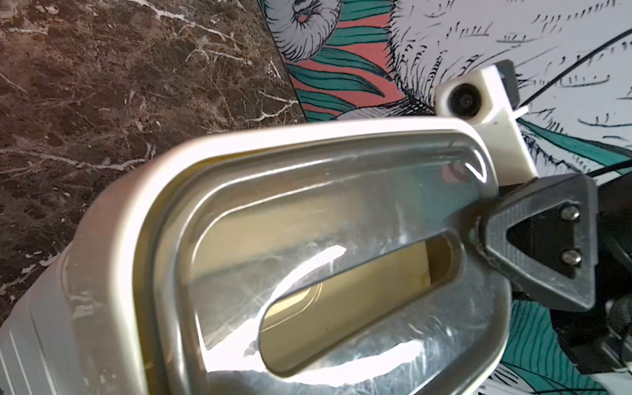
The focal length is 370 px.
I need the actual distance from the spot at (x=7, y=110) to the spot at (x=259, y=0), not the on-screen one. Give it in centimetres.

It's about 66.9 cm.

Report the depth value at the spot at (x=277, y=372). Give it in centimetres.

I'd estimate 10.7 cm.

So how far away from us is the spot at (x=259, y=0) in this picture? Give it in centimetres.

Estimated at 89.0 cm.

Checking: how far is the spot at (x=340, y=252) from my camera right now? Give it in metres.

It's 0.131 m away.

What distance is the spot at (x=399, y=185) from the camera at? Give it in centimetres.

That's 15.6 cm.

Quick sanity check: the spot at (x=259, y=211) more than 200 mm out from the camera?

no

